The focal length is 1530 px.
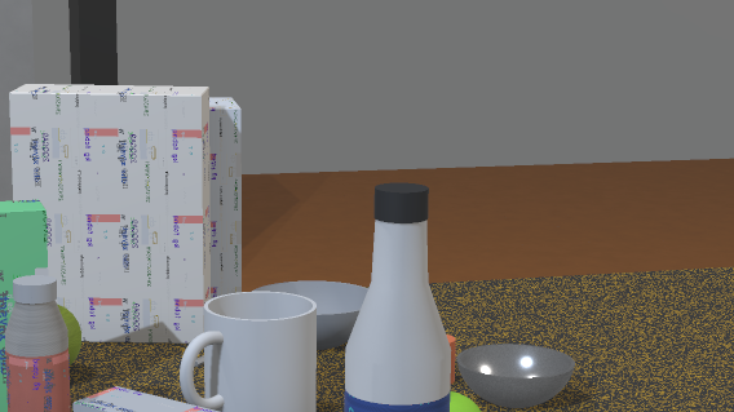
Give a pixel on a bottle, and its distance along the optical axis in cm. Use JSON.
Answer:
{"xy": [38, 358], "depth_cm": 106.0}

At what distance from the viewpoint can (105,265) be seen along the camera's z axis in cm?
133.5

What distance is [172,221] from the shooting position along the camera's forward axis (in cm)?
132.6

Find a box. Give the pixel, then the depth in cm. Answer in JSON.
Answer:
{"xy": [120, 203], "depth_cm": 132.4}

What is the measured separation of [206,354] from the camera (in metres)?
1.141

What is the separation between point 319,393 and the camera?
3.997 ft

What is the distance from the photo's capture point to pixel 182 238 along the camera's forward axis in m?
1.329

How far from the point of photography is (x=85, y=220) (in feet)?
4.353

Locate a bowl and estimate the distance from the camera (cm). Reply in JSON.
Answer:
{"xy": [514, 366], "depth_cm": 124.2}

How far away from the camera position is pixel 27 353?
1059 millimetres

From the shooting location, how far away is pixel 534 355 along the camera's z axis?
1241 mm
